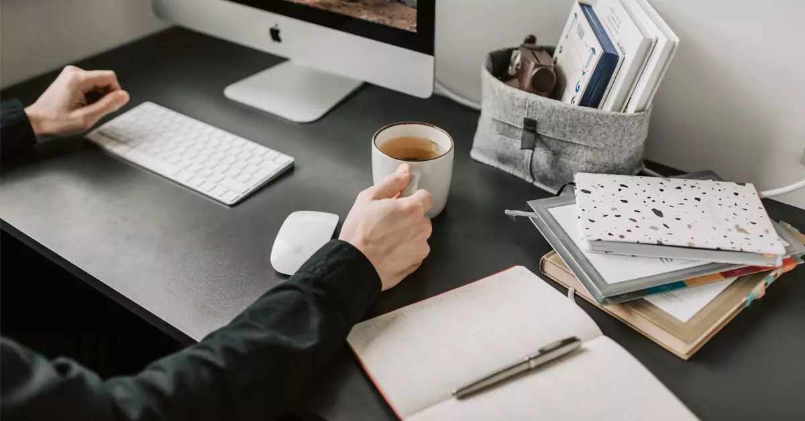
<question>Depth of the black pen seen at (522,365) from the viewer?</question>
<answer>73.4 cm</answer>
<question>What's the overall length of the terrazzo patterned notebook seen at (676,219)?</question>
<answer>19.8 cm</answer>
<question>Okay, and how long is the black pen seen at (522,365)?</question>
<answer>11.7 cm</answer>
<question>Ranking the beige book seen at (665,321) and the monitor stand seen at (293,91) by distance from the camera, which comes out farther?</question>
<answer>the monitor stand</answer>
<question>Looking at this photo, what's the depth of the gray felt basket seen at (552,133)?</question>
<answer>92.1 cm</answer>
